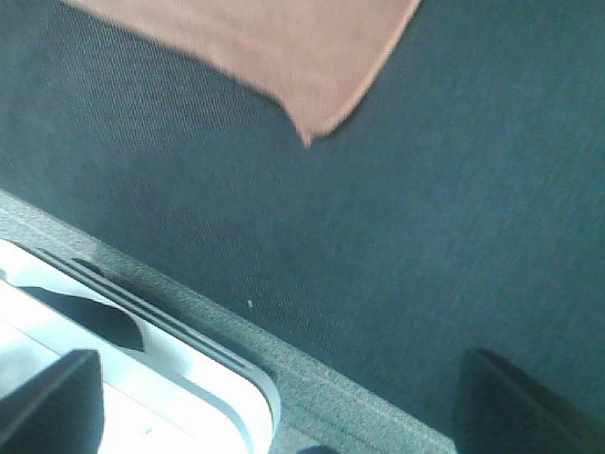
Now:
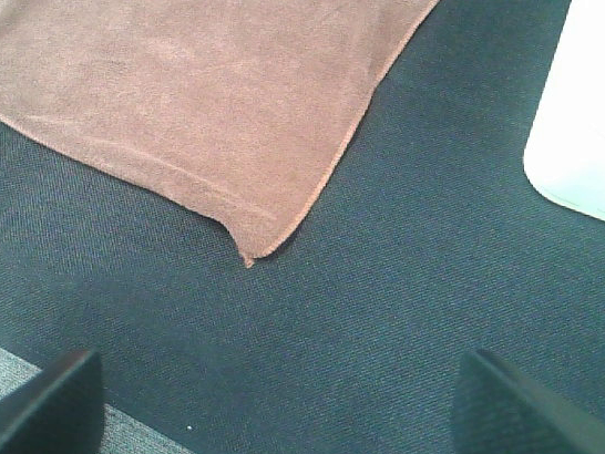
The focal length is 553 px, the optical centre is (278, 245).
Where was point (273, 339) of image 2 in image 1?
[332, 221]
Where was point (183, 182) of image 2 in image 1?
[233, 45]
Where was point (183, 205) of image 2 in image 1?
[234, 74]
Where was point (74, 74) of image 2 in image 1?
out of view
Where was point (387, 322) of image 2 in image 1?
[456, 203]
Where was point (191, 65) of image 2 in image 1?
out of view
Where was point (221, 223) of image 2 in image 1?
[275, 94]
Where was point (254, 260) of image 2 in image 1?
[312, 136]
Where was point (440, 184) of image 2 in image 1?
[534, 35]
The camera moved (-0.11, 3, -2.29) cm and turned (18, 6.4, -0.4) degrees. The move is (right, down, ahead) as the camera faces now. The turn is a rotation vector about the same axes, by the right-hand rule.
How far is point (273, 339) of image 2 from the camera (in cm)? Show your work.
Match in image 1: (332, 221)
Lens distortion: small
Without the rotation = (332, 221) rotated by (-18, -6.4, 0.4) degrees = (270, 399)
Disparity in y = 399 - 339 = 60 px
Pixels from centre = 399 - 245 = 154 px
Depth = (focal length * move down - pixels from centre * move ahead) / disparity = (553 * 3 - 154 * (-2.29)) / 60 = (1659 - (-352.66)) / 60 = 2011.66 / 60 = 33.5 cm
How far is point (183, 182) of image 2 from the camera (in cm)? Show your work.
Match in image 1: (233, 45)
Lens distortion: small
Without the rotation = (233, 45) rotated by (-18, -6.4, 0.4) degrees = (175, 225)
Disparity in y = 225 - 182 = 43 px
Pixels from centre = 225 - 245 = -20 px
Depth = (focal length * move down - pixels from centre * move ahead) / disparity = (553 * 3 - (-20) * (-2.29)) / 43 = (1659 - 45.8) / 43 = 1613.2 / 43 = 37.5 cm
